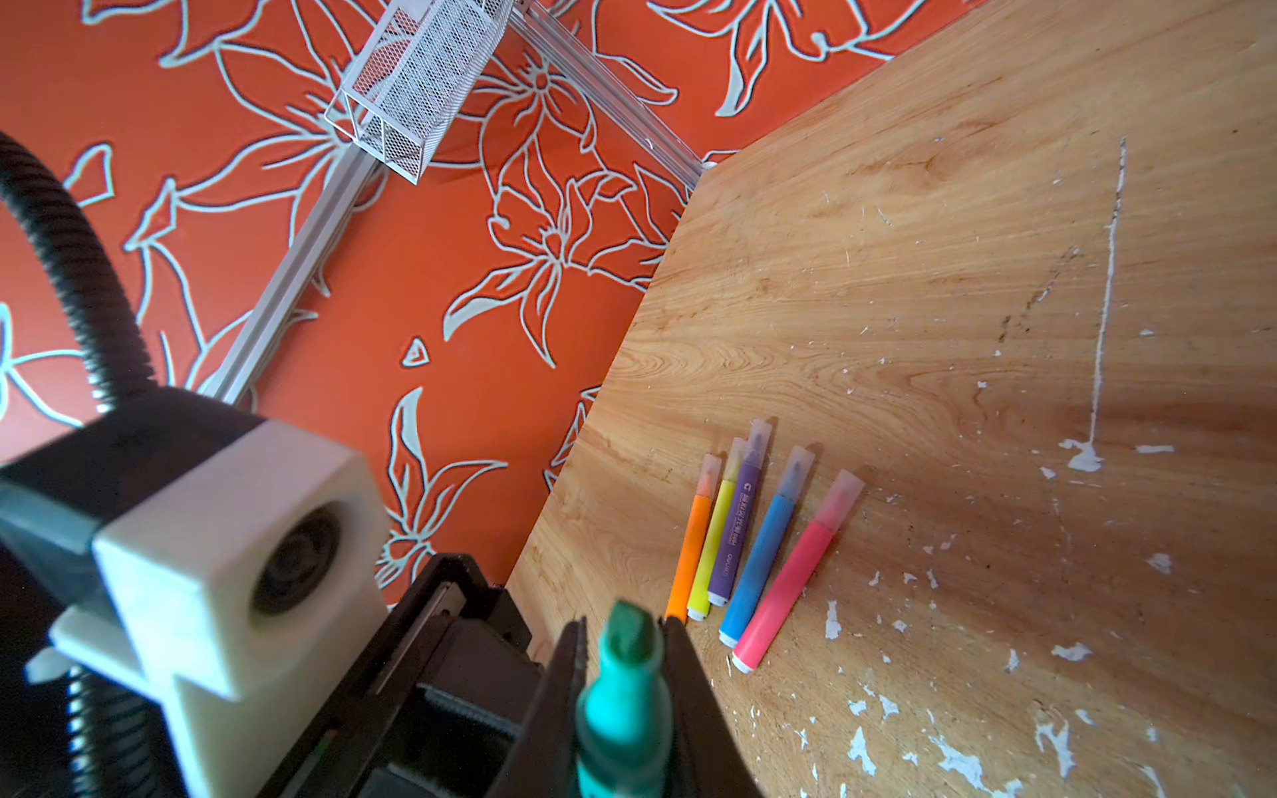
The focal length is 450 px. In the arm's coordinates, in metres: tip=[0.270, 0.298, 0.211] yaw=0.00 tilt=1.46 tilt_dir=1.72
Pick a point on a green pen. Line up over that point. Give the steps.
Green pen: pixel (626, 697)
Going straight down, the gripper lands at: (618, 641)
Gap right in the image ~ 0.021 m
Gap up in the image ~ -0.019 m
Image right, in the arm's axes = (cos(yaw), sin(yaw)) = (cos(0.00), sin(0.00)) = (1.000, 0.000)
Image up, in the arm's axes = (-sin(yaw), cos(yaw)) = (0.000, 1.000)
Move = gap right * image right + gap up * image up = 0.021 * (1.000, 0.000) + (-0.019) * (0.000, 1.000) = (0.021, -0.019) m
Goal = tip + move = (0.270, 0.298) + (0.021, -0.019) = (0.291, 0.279) m
Length of the move = sqrt(0.021**2 + (-0.019)**2) = 0.028 m
Lined up before the move (within 0.02 m)? 0.028 >= 0.02, so no
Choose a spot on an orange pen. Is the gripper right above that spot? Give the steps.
Orange pen: pixel (690, 552)
Going straight down, the gripper lands at: (618, 641)
Gap right in the image ~ -0.139 m, after correcting for the viewing angle (in raw pixels, the point is right of the landing spot)
Gap up in the image ~ 0.163 m
Image right, in the arm's axes = (cos(yaw), sin(yaw)) = (cos(0.00), sin(0.00)) = (1.000, 0.000)
Image up, in the arm's axes = (-sin(yaw), cos(yaw)) = (0.000, 1.000)
Move = gap right * image right + gap up * image up = -0.139 * (1.000, 0.000) + 0.163 * (0.000, 1.000) = (-0.139, 0.163) m
Goal = tip + move = (0.270, 0.298) + (-0.139, 0.163) = (0.131, 0.461) m
Length of the move = sqrt((-0.139)**2 + 0.163**2) = 0.214 m
Lined up (within 0.02 m)? 0.214 >= 0.02, so no
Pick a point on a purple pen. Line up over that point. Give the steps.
Purple pen: pixel (735, 531)
Going straight down, the gripper lands at: (618, 641)
Gap right in the image ~ -0.095 m, after correcting for the viewing angle (in raw pixels, the point is right of the landing spot)
Gap up in the image ~ 0.158 m
Image right, in the arm's axes = (cos(yaw), sin(yaw)) = (cos(0.00), sin(0.00)) = (1.000, 0.000)
Image up, in the arm's axes = (-sin(yaw), cos(yaw)) = (0.000, 1.000)
Move = gap right * image right + gap up * image up = -0.095 * (1.000, 0.000) + 0.158 * (0.000, 1.000) = (-0.095, 0.158) m
Goal = tip + move = (0.270, 0.298) + (-0.095, 0.158) = (0.175, 0.456) m
Length of the move = sqrt((-0.095)**2 + 0.158**2) = 0.184 m
Lined up before the move (within 0.02 m)? 0.184 >= 0.02, so no
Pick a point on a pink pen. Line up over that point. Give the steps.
Pink pen: pixel (787, 588)
Going straight down, the gripper lands at: (618, 641)
Gap right in the image ~ -0.067 m, after correcting for the viewing angle (in raw pixels, the point is right of the landing spot)
Gap up in the image ~ 0.103 m
Image right, in the arm's axes = (cos(yaw), sin(yaw)) = (cos(0.00), sin(0.00)) = (1.000, 0.000)
Image up, in the arm's axes = (-sin(yaw), cos(yaw)) = (0.000, 1.000)
Move = gap right * image right + gap up * image up = -0.067 * (1.000, 0.000) + 0.103 * (0.000, 1.000) = (-0.067, 0.103) m
Goal = tip + move = (0.270, 0.298) + (-0.067, 0.103) = (0.203, 0.401) m
Length of the move = sqrt((-0.067)**2 + 0.103**2) = 0.123 m
Lined up before the move (within 0.02 m)? 0.123 >= 0.02, so no
